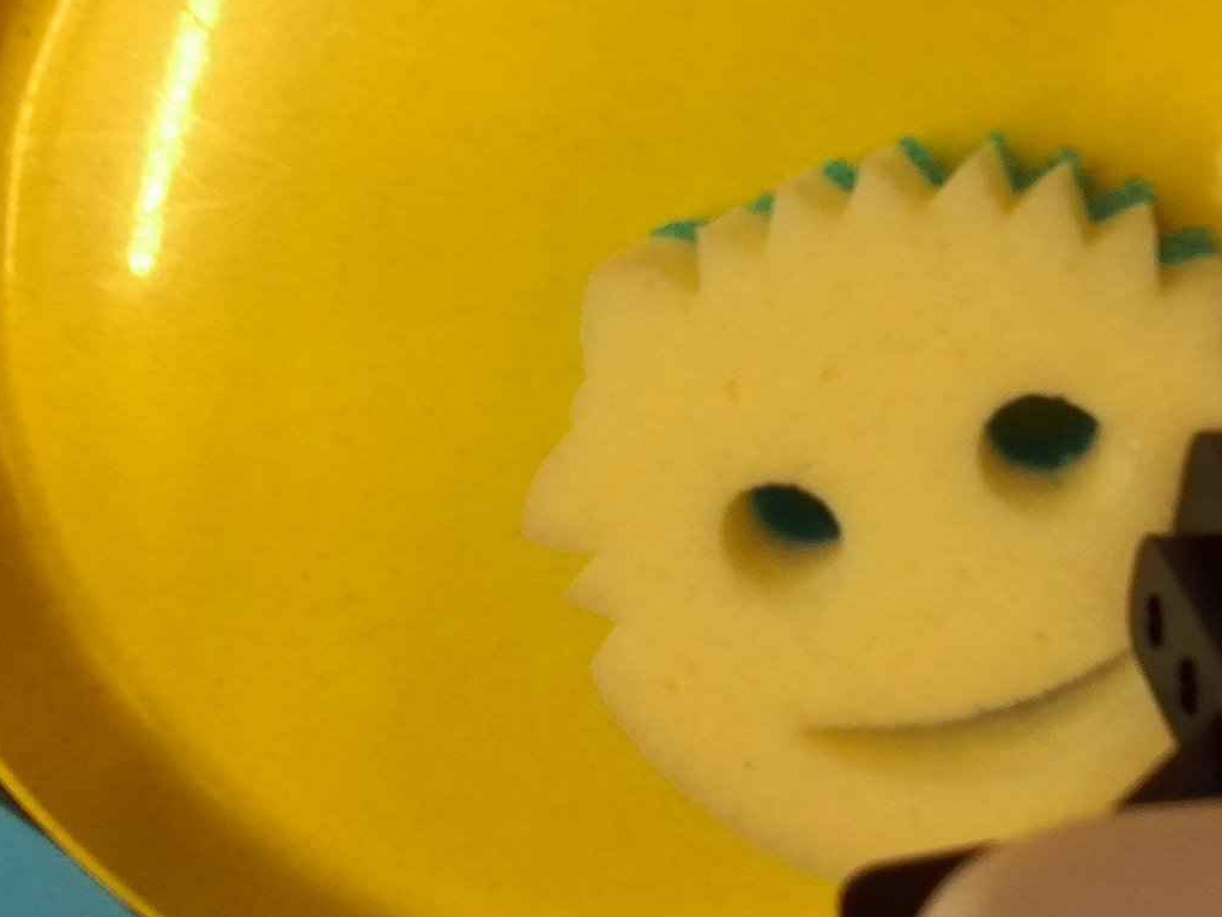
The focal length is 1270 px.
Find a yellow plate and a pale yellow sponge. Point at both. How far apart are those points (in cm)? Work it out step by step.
Yellow plate: pixel (237, 152), depth ≈ 19.0 cm
Pale yellow sponge: pixel (917, 363), depth ≈ 15.5 cm
Offset in the image plane ≈ 10.3 cm
Depth offset = 19.0 − 15.5 = 3.5 cm
Straight-line distance = √(offset in the image plane² + depth offset²) = √(10.3² + 3.5²) = 10.9 cm
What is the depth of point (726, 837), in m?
0.233
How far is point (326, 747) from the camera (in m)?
0.233
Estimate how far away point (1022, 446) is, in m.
0.169
